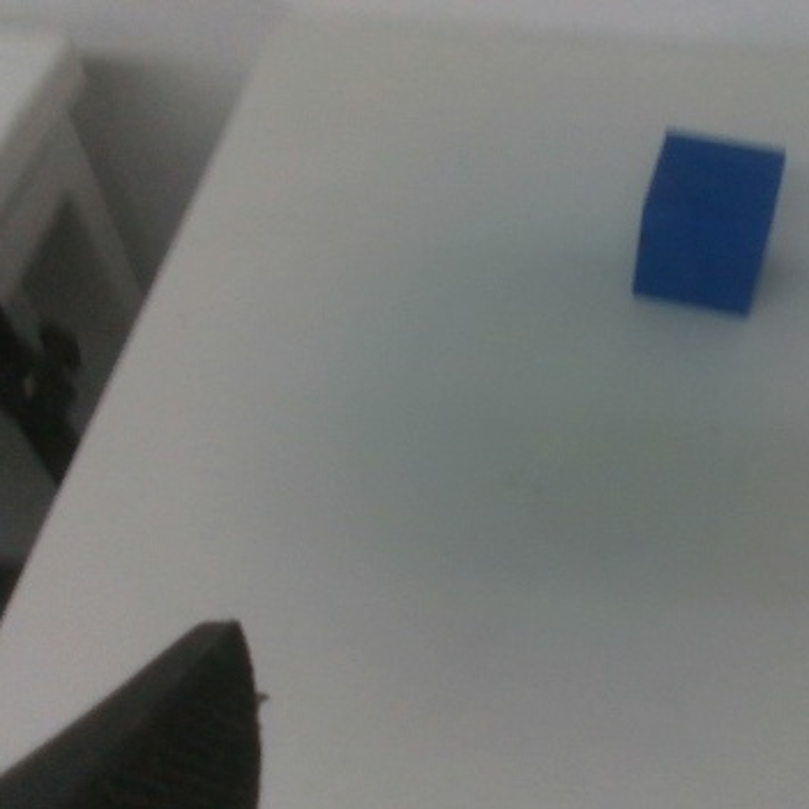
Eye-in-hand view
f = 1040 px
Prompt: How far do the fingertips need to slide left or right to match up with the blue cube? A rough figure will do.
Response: Right: 5 cm

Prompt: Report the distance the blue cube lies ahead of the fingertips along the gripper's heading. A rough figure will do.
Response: About 27 cm

